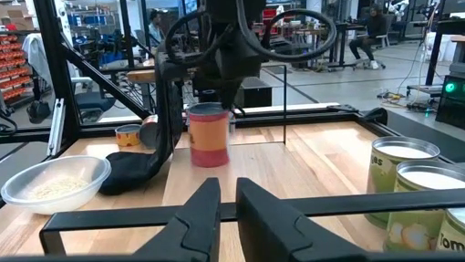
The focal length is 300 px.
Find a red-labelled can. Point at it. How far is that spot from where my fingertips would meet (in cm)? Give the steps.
Where the fingertips would meet: at (231, 193), depth ≈ 10.9 cm
Red-labelled can: at (207, 114), depth ≈ 42.5 cm
Forward = object depth - fingertip depth = 42.5 - 10.9 = 31.6 cm
Right of the fingertips ≈ -0.4 cm
Down from the fingertips ≈ -5.9 cm
Distance = √(forward² + right² + down²) = √(31.6² + (-0.4)² + (-5.9)²) = 32.1 cm
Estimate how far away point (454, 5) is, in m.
3.584
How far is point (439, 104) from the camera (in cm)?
332.0
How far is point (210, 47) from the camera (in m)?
0.381
